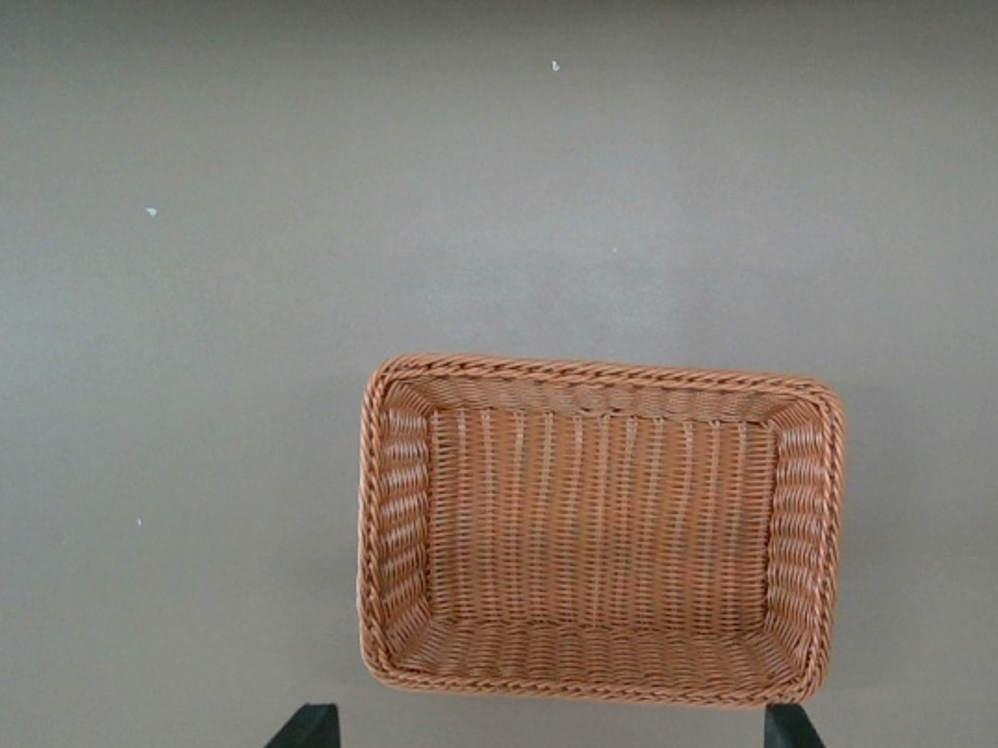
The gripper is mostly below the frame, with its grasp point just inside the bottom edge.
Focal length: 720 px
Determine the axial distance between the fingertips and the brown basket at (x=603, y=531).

40.2 cm

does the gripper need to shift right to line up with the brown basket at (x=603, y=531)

yes

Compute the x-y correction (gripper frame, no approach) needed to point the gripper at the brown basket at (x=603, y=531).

right: 1.3 cm and down: 3.9 cm

